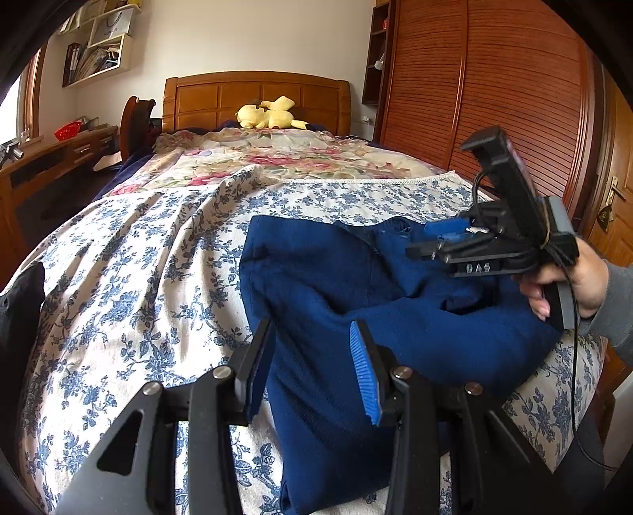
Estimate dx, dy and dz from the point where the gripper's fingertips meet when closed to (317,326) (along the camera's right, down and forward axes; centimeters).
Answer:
(0.3, 1.3, 5.1)

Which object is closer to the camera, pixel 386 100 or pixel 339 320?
pixel 339 320

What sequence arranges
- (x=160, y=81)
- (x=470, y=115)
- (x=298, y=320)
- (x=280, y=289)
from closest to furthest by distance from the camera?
(x=298, y=320), (x=280, y=289), (x=470, y=115), (x=160, y=81)

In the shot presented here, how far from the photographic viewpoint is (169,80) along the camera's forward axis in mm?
1132

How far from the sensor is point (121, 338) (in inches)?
7.06

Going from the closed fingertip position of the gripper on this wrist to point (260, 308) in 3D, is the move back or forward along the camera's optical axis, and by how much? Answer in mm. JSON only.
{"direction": "forward", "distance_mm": 67}

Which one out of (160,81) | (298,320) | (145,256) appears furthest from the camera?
(160,81)

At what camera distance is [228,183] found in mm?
505

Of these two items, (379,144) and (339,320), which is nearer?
(339,320)

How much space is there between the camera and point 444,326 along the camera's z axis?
176 mm

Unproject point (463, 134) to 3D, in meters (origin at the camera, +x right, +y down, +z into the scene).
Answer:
(0.743, -0.641, 0.919)

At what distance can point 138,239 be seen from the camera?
1.100ft

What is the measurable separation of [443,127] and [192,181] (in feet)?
4.047

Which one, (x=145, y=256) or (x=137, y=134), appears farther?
(x=137, y=134)

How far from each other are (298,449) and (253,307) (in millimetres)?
128

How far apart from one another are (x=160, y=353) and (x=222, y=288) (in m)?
0.108

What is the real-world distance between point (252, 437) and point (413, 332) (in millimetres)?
143

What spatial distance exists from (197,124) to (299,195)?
138.4cm

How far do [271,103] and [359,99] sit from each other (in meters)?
0.829

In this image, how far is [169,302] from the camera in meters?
0.234

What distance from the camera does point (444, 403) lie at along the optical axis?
60mm

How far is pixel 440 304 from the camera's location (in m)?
0.193

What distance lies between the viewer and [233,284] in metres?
0.282

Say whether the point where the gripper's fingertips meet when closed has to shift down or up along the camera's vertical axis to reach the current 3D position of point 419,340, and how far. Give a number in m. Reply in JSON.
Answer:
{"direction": "down", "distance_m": 0.025}

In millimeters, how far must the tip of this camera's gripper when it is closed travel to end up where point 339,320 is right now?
59

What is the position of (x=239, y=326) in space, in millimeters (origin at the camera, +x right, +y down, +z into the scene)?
(-74, 62, 227)

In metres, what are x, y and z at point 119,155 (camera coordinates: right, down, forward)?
(-1.116, -0.619, 0.951)
